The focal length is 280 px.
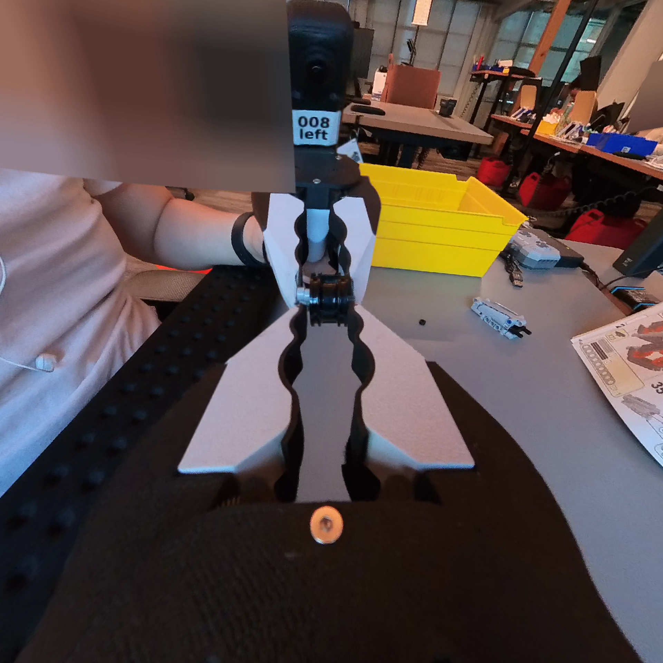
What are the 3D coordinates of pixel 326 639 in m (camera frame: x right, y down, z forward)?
(-0.001, 0.043, 0.038)

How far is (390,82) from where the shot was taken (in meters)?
2.167

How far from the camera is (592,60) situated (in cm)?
227.8

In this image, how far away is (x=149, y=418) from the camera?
0.662ft

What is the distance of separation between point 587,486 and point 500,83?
6.257 m

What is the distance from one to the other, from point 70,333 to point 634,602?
1.434 feet

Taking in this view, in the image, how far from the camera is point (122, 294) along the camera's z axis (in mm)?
297

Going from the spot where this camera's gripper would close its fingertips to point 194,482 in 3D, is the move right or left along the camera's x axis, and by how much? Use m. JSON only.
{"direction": "left", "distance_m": 0.028}

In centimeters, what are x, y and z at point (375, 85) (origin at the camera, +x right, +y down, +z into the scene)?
(45.7, -255.8, 288.8)

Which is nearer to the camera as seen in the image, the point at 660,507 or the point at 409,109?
the point at 660,507

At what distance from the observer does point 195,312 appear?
0.291 m

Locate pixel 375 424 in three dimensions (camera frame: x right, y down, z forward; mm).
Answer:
(11, 24, 73)

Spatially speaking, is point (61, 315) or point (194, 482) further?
point (61, 315)

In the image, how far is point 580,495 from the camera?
0.705ft

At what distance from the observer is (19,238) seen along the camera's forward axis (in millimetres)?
193

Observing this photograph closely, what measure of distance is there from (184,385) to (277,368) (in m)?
0.170

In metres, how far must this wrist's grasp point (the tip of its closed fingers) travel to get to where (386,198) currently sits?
0.490

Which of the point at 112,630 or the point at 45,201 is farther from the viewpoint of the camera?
the point at 45,201

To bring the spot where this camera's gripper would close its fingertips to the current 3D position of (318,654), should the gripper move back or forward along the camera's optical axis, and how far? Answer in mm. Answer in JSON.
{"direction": "back", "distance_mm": 116}

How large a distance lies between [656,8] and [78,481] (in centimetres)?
831.7

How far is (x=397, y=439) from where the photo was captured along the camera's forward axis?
2.74 inches

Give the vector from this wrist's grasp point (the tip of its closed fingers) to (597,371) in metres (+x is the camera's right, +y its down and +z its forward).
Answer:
(0.294, 0.057, 0.153)

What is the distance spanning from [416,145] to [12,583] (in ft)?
5.794

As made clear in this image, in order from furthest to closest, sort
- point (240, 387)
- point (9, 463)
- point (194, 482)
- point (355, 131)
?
point (355, 131) > point (9, 463) > point (240, 387) > point (194, 482)

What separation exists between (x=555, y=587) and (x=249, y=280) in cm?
34.5

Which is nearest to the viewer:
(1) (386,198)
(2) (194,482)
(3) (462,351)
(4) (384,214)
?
(2) (194,482)

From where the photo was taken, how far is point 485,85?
449.9 centimetres
